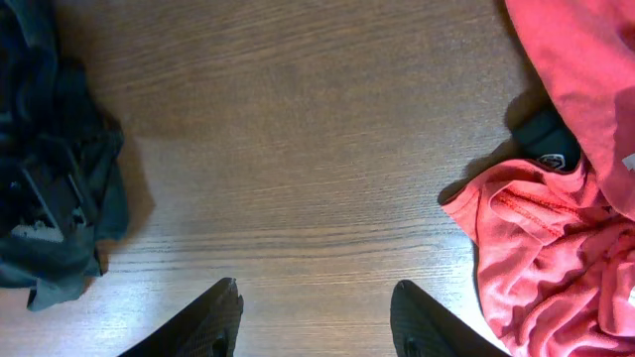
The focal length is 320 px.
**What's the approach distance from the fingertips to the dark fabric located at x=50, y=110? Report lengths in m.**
~0.187 m

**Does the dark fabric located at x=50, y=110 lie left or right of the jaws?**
left

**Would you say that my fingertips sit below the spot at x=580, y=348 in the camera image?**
no

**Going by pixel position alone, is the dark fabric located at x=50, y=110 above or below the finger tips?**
above

